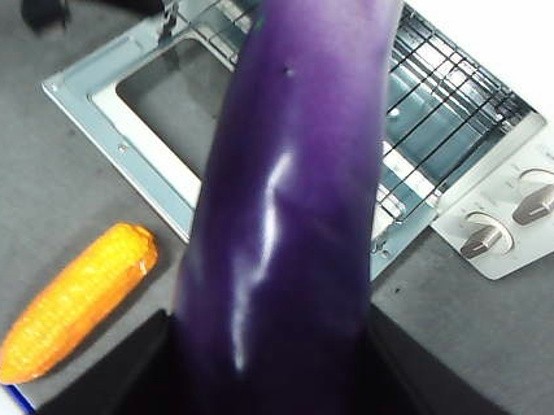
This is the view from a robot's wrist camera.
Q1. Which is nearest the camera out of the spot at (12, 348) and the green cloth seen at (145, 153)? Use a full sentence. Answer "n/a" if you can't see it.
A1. n/a

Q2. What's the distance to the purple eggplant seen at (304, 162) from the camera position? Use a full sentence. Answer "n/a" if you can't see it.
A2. The camera sees the purple eggplant seen at (304, 162) at a depth of 0.099 m.

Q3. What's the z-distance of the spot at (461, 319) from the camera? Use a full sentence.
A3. The estimated depth of the spot at (461, 319) from the camera is 0.484 m.

